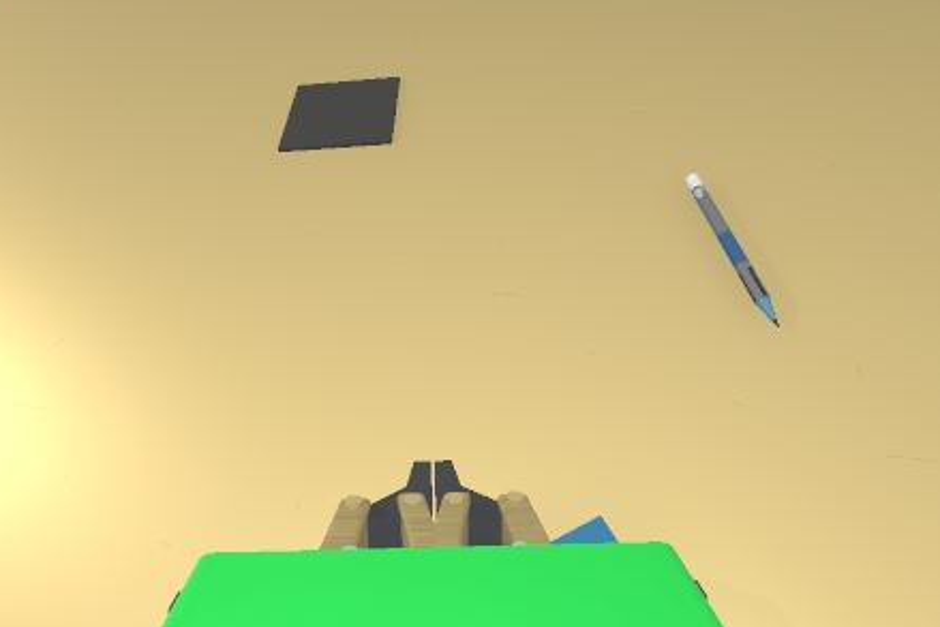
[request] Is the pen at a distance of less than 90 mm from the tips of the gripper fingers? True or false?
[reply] False.
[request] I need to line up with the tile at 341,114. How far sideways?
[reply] It comes to 60 mm to the left.
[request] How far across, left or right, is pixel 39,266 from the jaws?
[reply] Around 234 mm to the left.
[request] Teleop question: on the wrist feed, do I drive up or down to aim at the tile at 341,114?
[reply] Nudge it up.
